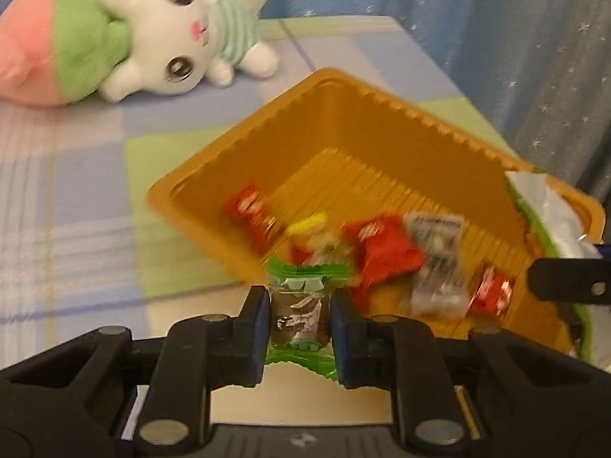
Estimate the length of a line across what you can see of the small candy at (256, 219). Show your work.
Actual size ≈ 4.3 cm
Opposite edges: (236, 194), (273, 240)
Size in the image = √((273 - 236)² + (240 - 194)²) = 59 px
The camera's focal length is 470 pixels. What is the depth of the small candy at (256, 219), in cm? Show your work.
Distance from the camera = focal length × actual size / size in the image = 470 × 4.3 / 59 = 34.3 cm
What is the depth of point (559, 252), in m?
0.183
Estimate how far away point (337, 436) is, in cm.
6.0
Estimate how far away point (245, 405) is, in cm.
26.5
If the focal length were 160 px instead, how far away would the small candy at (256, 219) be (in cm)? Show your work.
Distance from the camera = focal length × actual size / size in the image = 160 × 4.3 / 59 = 11.7 cm
